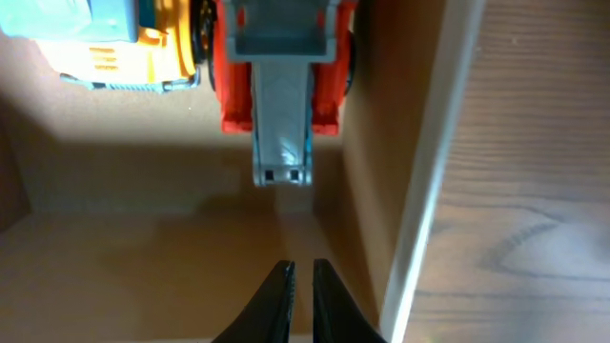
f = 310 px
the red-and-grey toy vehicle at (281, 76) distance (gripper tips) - 7 cm.
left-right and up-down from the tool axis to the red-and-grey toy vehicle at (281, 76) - Left by 1 cm / up by 6 cm.
